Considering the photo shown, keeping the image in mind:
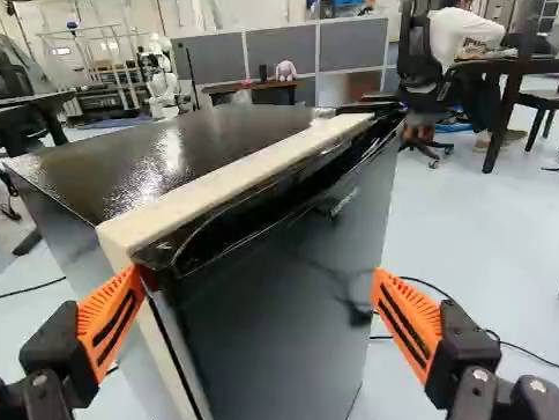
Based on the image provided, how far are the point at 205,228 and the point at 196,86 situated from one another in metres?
3.424

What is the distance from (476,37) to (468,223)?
4.232ft

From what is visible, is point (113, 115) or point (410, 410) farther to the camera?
point (113, 115)

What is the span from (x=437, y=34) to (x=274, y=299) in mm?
2419

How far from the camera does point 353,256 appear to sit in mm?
422

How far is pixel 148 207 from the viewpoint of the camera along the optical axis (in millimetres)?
210

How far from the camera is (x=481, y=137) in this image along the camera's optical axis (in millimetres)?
2734

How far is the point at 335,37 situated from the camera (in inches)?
133.53

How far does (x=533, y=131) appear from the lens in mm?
2455

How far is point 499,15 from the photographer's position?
6.393 meters

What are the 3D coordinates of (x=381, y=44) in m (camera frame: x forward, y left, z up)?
(3.565, -1.283, 2.079)

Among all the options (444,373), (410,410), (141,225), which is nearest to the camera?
(444,373)

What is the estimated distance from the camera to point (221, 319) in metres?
0.200

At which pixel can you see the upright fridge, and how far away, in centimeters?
(280, 388), 32.1 centimeters

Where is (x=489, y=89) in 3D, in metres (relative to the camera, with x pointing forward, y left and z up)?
(2.163, -1.579, 0.906)

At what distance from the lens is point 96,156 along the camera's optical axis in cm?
33.5

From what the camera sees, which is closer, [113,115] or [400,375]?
[400,375]

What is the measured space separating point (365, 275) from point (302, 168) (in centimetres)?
32.0
